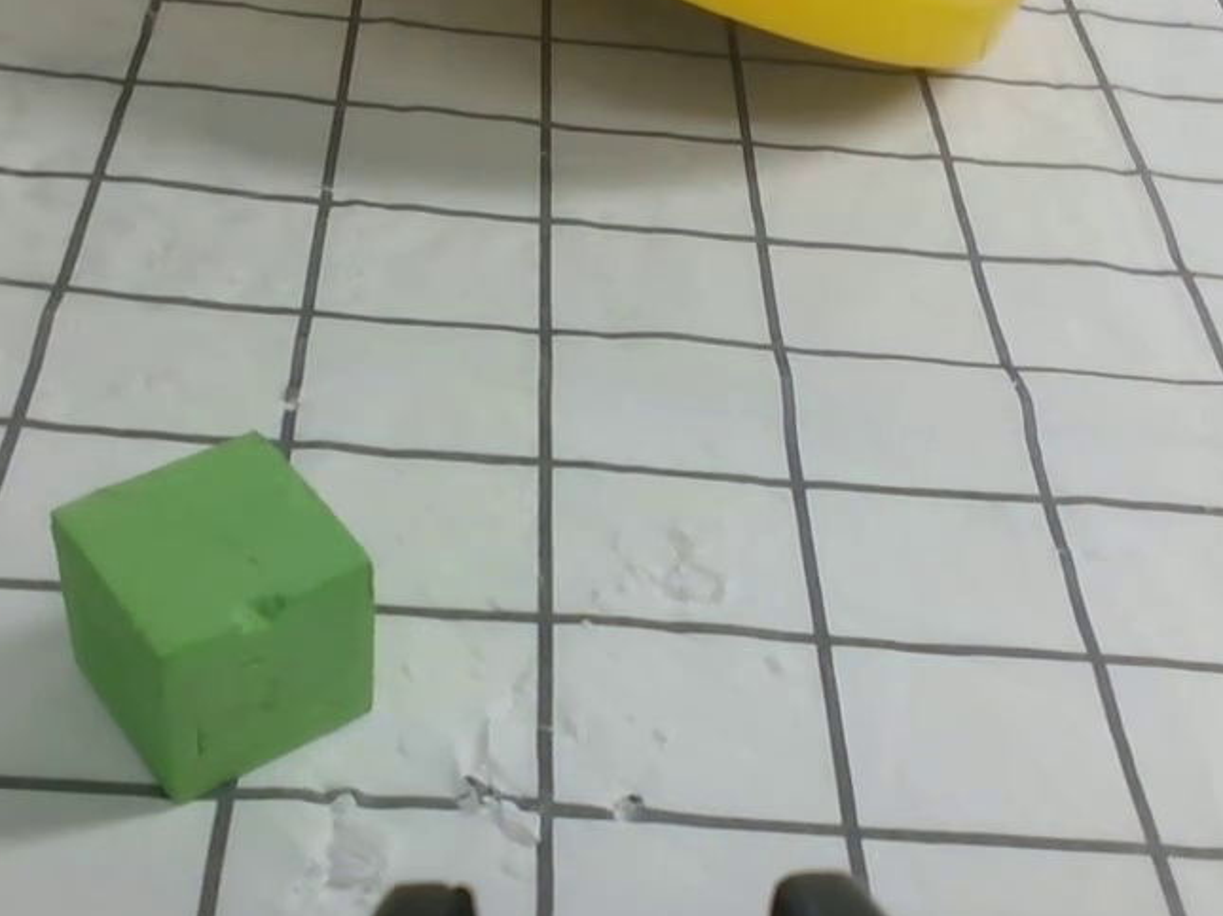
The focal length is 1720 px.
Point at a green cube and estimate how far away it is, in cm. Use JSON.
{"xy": [217, 571], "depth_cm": 24.0}
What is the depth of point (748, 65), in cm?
42.9
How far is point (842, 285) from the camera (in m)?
0.366
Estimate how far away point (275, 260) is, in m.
0.353
